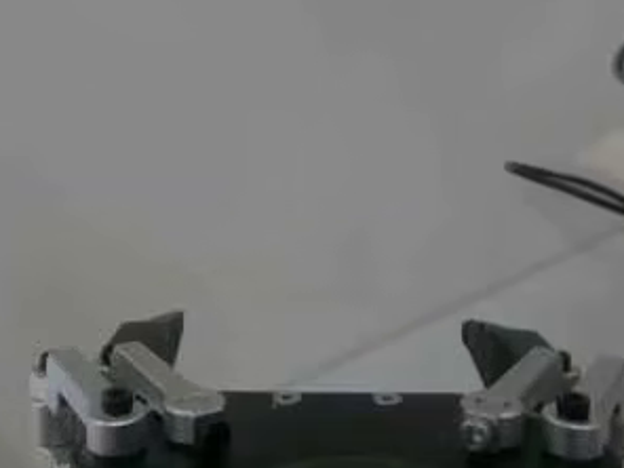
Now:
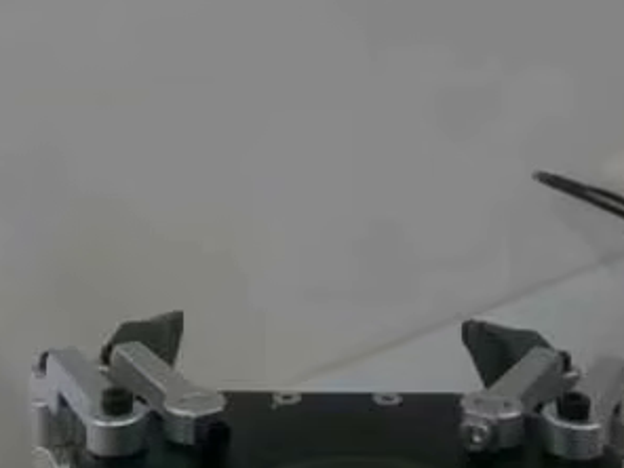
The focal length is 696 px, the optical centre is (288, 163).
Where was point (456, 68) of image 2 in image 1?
[420, 62]
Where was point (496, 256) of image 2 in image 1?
[472, 252]
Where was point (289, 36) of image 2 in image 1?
[247, 38]
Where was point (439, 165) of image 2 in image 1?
[409, 163]
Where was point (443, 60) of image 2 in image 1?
[407, 54]
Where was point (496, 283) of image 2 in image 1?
[473, 280]
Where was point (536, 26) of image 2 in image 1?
[499, 15]
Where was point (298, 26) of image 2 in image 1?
[255, 27]
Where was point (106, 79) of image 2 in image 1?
[57, 92]
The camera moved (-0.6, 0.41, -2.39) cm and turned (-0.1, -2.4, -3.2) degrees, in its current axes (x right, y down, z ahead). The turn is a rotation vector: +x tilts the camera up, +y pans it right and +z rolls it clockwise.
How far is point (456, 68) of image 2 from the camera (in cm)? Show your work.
In image 1: (420, 62)
Lens distortion: small
Without the rotation = (420, 62) rotated by (0.1, 2.4, 3.2) degrees = (456, 68)
Parallax in x = 456 - 456 = 0 px, too small to triangulate
Depth ≈ 65.6 cm
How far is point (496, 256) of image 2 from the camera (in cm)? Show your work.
In image 1: (472, 252)
Lens distortion: small
Without the rotation = (472, 252) rotated by (0.1, 2.4, 3.2) degrees = (498, 263)
Parallax in y = 263 - 256 = 7 px, too small to triangulate
Depth ≈ 69.9 cm
